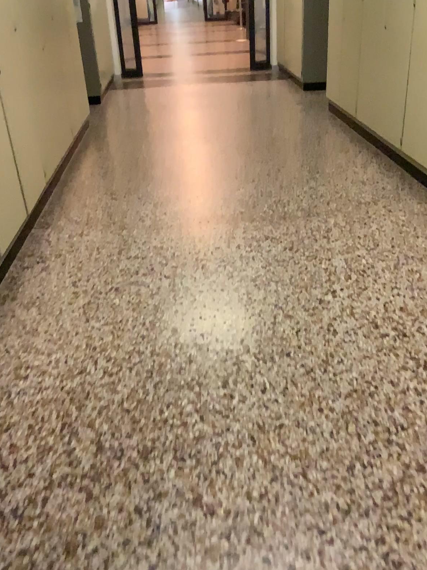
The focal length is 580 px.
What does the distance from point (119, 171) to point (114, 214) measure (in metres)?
0.97

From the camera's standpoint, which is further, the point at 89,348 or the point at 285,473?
the point at 89,348

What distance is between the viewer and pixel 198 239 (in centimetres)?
346

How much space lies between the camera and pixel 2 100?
3.19 m

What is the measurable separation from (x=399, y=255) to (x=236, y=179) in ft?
5.55

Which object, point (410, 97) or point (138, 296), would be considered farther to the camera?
point (410, 97)

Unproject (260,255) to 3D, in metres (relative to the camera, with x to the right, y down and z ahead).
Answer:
(0.26, -0.16, 3.21)

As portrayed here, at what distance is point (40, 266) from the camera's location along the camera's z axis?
3.24 meters

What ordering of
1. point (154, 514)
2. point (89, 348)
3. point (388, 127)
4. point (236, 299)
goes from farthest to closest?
point (388, 127)
point (236, 299)
point (89, 348)
point (154, 514)

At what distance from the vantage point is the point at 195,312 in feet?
8.81

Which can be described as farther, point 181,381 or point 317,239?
point 317,239

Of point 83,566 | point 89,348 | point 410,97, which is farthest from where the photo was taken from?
point 410,97

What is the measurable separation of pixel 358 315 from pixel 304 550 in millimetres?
1265

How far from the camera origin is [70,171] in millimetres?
4826

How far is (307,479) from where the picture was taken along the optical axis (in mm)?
1757

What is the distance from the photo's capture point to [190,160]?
4.91 m

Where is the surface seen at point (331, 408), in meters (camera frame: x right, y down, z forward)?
(0.42, 0.44, 2.04)

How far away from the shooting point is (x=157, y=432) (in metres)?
1.97

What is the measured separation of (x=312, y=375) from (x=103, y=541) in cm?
100

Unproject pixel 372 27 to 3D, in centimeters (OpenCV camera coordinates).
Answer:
(128, -208, 468)

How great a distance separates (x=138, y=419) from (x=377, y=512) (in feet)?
2.82

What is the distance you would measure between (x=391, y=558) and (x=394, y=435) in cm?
47

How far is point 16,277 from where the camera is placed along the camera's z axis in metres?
3.12
